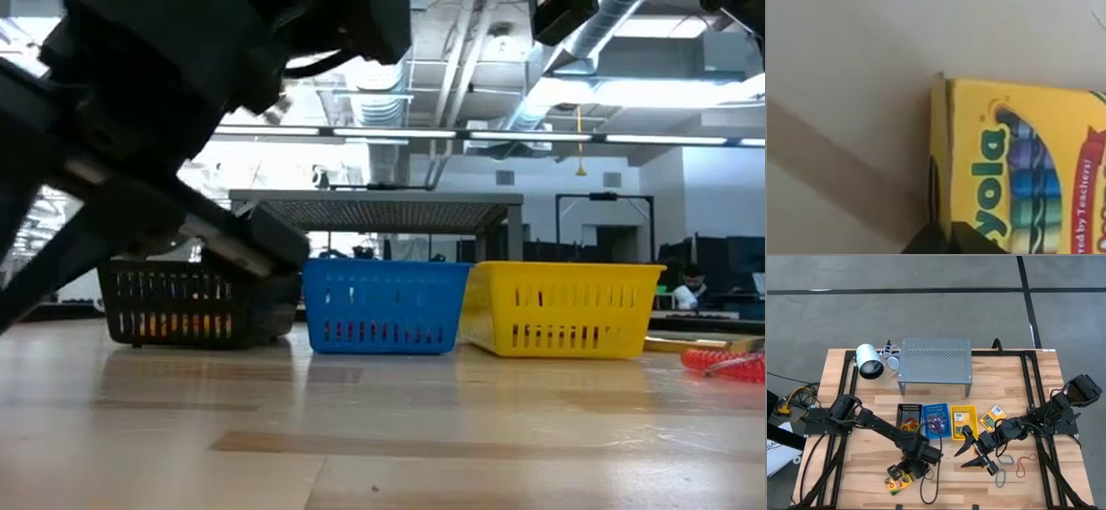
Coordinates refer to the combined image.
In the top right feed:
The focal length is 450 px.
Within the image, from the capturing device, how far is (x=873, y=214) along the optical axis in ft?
0.367

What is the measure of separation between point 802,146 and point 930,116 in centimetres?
3.4

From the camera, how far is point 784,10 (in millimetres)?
101

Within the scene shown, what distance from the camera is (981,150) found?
0.113m

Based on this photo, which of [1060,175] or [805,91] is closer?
[805,91]

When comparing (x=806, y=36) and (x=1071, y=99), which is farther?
(x=1071, y=99)

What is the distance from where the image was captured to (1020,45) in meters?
0.131

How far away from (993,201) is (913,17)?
0.051m

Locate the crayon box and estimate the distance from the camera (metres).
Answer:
(1073,208), 0.128 metres

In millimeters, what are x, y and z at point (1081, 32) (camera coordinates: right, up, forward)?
(43, 28, 142)

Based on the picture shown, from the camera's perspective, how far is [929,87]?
0.388 ft

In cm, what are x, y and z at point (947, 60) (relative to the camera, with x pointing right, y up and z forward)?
(0.3, 1.7, 12.0)

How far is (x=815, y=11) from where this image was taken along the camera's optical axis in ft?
0.341

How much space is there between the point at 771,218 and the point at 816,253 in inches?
0.55

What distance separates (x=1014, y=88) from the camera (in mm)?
118

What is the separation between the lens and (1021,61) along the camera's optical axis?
13.2 centimetres

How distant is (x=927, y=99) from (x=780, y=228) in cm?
4.9
